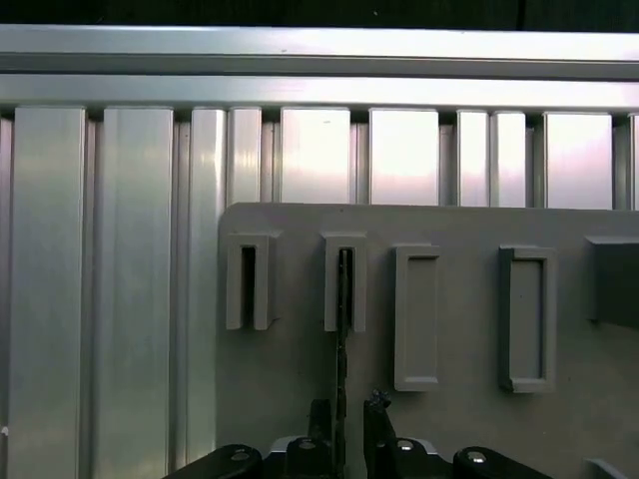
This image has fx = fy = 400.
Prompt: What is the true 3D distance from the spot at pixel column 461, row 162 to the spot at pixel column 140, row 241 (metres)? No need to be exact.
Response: ~0.15 m

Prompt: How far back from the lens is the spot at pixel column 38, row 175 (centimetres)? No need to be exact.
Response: ~17 cm

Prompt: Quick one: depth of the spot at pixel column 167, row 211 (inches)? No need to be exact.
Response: ~7 in

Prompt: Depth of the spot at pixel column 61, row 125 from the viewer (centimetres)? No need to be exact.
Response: ~17 cm

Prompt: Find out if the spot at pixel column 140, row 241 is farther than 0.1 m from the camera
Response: yes

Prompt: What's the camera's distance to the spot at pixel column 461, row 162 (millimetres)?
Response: ~177 mm

